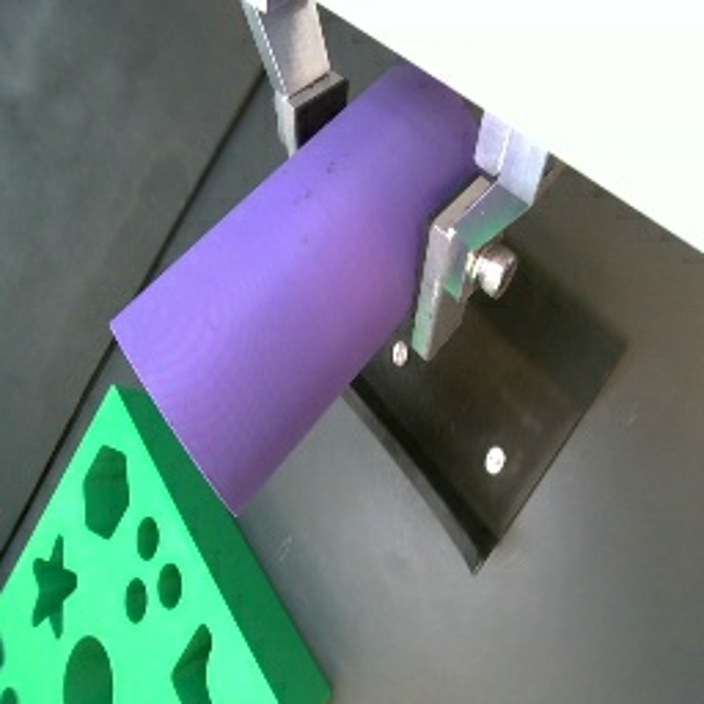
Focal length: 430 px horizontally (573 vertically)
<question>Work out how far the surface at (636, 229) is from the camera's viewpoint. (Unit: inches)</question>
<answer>It's roughly 9.5 inches from the lens.</answer>
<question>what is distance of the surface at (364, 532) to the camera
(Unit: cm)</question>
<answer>Roughly 28.3 centimetres from the viewpoint.</answer>
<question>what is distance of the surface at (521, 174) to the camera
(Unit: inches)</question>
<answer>The camera is 4.0 inches from the surface at (521, 174).</answer>
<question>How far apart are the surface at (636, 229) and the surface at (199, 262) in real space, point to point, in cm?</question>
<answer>approx 24.3 centimetres</answer>
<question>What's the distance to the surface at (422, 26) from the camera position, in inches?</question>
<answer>About 3.1 inches.</answer>
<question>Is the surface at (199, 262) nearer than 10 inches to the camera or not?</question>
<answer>yes</answer>
